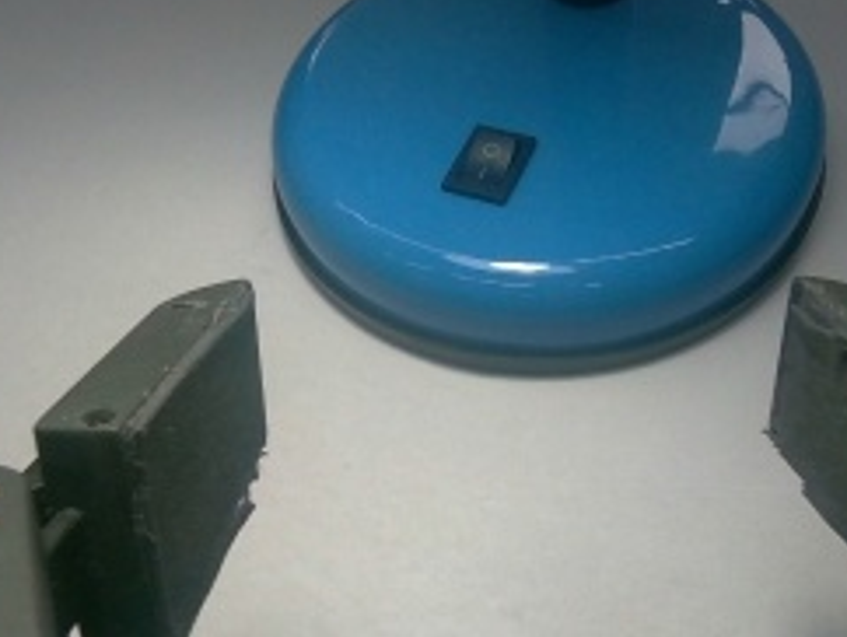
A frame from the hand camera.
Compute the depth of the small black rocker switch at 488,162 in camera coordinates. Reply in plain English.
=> It's about 17.0 cm away.
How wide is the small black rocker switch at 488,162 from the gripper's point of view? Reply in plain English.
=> Somewhere near 1.4 cm.
